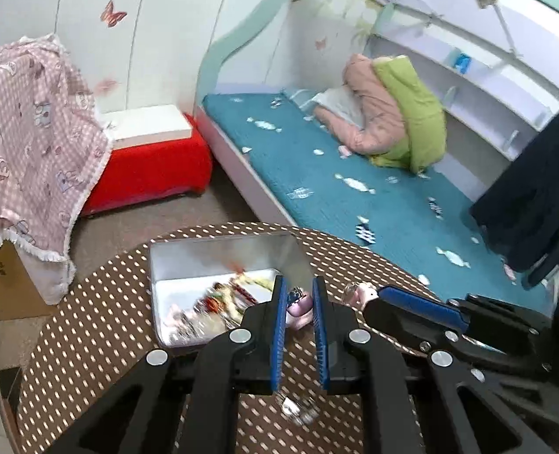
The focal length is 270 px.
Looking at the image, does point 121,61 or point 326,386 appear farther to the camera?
point 121,61

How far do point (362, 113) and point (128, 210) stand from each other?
1.26 metres

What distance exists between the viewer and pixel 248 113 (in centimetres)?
125.1

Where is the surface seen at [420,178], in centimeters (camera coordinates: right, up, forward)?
(76.1, 25.7, 130.3)

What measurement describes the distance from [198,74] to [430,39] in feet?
4.71

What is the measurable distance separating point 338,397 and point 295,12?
5.410 ft

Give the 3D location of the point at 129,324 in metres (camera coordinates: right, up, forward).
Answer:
(-0.147, -0.095, 0.222)

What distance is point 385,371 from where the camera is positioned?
2.40 inches

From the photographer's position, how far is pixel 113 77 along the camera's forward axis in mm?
944

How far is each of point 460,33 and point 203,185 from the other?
1803 millimetres

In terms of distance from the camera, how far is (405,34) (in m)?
1.33

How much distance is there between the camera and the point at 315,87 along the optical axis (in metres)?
1.64

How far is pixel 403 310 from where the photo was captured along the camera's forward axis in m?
0.12

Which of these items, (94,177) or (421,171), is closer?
(94,177)

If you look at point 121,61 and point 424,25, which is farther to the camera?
point 424,25

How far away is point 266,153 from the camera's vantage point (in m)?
1.03

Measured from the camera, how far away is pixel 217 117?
117.7cm
